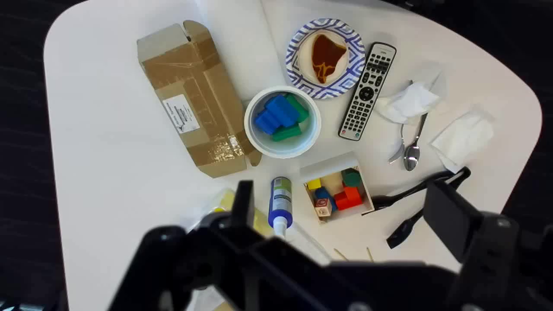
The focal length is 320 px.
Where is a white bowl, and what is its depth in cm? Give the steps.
Pixel: (313, 134)
Opposite edges: (244, 122), (321, 122)
Size in the image = 321 − 244 = 77 px
Physical size ≈ 15.6 cm
Distance = focal length × physical size ÷ size in the image = 320 × 15.6 ÷ 77 = 64.8 cm
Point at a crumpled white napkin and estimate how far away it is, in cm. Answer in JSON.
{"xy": [414, 101], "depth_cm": 63.5}
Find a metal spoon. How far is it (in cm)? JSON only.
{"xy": [411, 158], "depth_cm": 71.5}
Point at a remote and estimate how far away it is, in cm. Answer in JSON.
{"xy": [367, 91], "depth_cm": 64.8}
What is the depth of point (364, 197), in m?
0.75
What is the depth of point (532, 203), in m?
1.68
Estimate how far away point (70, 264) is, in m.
0.91
